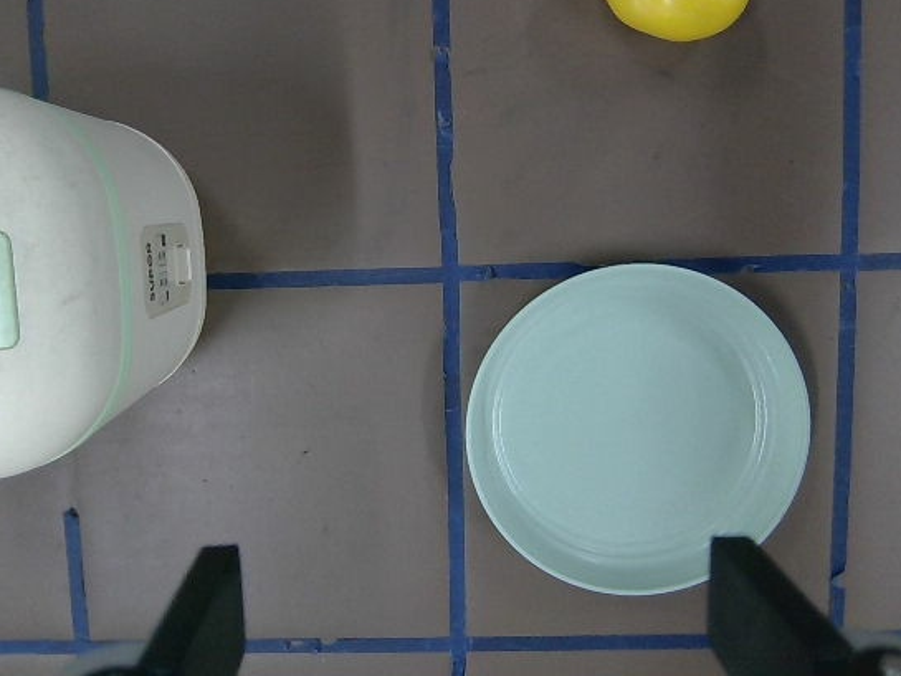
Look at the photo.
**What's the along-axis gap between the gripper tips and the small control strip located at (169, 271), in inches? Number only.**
8.6

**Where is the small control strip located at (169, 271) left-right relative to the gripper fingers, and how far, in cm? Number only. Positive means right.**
-13.2

